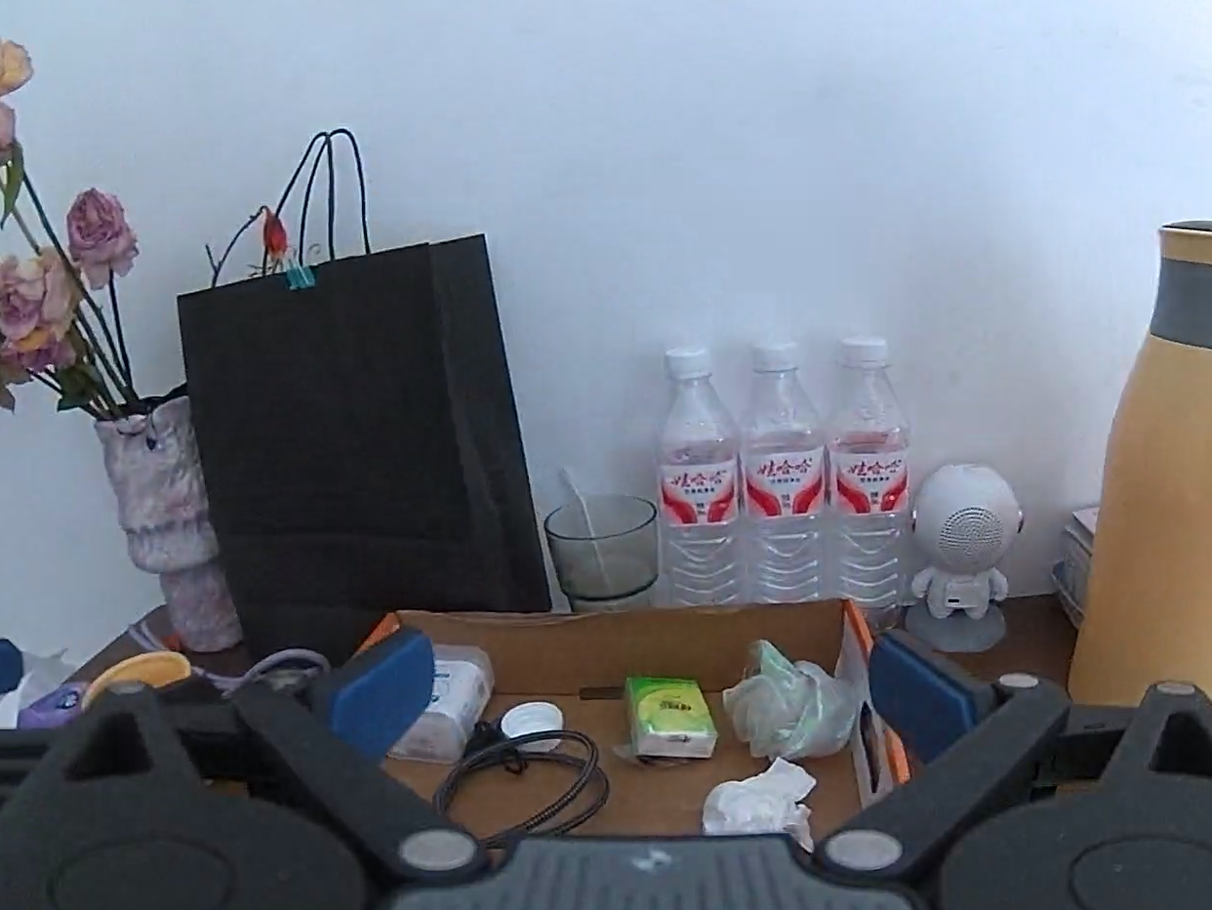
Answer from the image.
**Question:** If every pixel's x is replaced by the image width minus x, which side of the white cap at (526,720) does the yellow thermos land on, right or left?
**Answer:** left

**Question:** If you sort the green tissue pack and the yellow thermos by negative x ascending, which is at index 0, the yellow thermos or the green tissue pack?
**Answer:** the yellow thermos

**Question:** If a hand at the photo's centre reaches for the black paper bag at (362,434), does it go left or right?
**Answer:** left

**Question:** Which direction, right or left, would you tug the black paper bag at (362,434) to get it farther from the middle of the image?
**Answer:** left

**Question:** Scanning this photo from bottom to top, which do you reach first, the white cap at (526,720) or the yellow thermos?
**Answer:** the white cap

